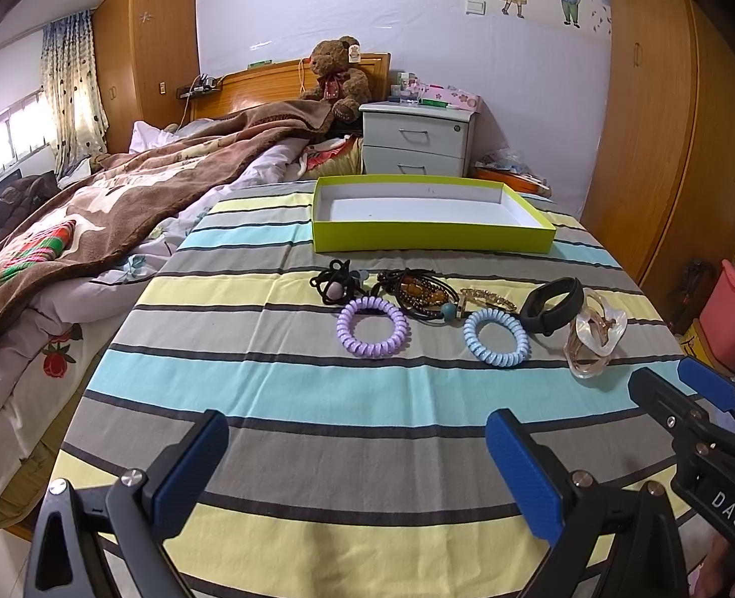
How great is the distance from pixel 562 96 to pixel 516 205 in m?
1.240

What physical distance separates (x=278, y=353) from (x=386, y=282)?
106 millimetres

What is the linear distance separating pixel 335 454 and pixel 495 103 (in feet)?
5.152

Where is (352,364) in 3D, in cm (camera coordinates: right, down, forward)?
(-1.0, 4.4, 20.4)

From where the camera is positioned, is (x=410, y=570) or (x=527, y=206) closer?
(x=410, y=570)

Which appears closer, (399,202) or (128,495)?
(128,495)

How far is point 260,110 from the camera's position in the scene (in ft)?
3.538

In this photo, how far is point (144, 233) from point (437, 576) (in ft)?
2.177

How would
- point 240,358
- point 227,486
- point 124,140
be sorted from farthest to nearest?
point 124,140, point 240,358, point 227,486

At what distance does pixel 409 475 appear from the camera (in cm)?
14.5

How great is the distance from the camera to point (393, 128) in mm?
1014

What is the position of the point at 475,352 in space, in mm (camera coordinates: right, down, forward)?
(77, 37, 208)

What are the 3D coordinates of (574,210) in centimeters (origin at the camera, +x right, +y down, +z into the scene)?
(106.6, -47.3, 128.6)

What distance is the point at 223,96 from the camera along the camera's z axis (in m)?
1.568

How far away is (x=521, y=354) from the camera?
203 mm

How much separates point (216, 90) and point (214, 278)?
205.1cm

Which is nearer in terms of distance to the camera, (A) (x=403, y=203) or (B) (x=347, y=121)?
(A) (x=403, y=203)

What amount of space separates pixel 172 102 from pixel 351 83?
1469 millimetres

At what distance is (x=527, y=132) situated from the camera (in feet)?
3.877

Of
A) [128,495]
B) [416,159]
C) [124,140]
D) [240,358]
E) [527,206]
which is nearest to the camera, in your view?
[128,495]

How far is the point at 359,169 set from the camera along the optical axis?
1.148m

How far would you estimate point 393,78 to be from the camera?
124.4 centimetres

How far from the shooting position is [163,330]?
22.3 centimetres
